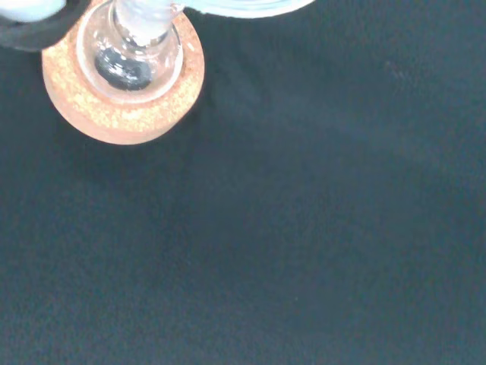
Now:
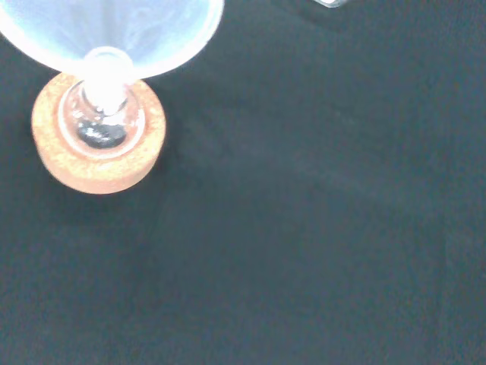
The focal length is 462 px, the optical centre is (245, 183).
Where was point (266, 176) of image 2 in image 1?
[308, 133]
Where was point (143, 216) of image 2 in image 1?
[169, 173]
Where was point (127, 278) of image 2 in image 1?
[150, 245]
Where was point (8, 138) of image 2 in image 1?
[9, 66]
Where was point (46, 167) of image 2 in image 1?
[57, 107]
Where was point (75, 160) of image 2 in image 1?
[97, 103]
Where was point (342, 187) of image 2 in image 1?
[386, 151]
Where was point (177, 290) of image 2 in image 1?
[205, 260]
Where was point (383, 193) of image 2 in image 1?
[428, 160]
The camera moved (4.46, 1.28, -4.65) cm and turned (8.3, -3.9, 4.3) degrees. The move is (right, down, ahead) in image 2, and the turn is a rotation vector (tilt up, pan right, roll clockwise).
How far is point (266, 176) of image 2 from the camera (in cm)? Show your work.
Match in image 1: (308, 133)
Lens distortion: small
Corrected for the turn = (308, 133) rotated by (-8.3, 3.9, -4.3) degrees = (338, 194)
Disparity in x = 338 - 266 = 72 px
Pixels from centre = 338 - 245 = 93 px
Depth = (focal length × move right - pixels from centre × move ahead) / disparity = (462 × 4.46 - 93 × (-4.65)) / 72 = (2060.52 - (-432.45)) / 72 = 2492.97 / 72 = 34.6 cm
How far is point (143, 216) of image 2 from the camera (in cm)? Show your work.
Match in image 1: (169, 173)
Lens distortion: small
Corrected for the turn = (169, 173) rotated by (-8.3, 3.9, -4.3) degrees = (203, 245)
Disparity in x = 203 - 143 = 60 px
Pixels from centre = 203 - 245 = -42 px
Depth = (focal length × move right - pixels from centre × move ahead) / disparity = (462 × 4.46 - (-42) × (-4.65)) / 60 = (2060.52 - 195.3) / 60 = 1865.22 / 60 = 31.1 cm
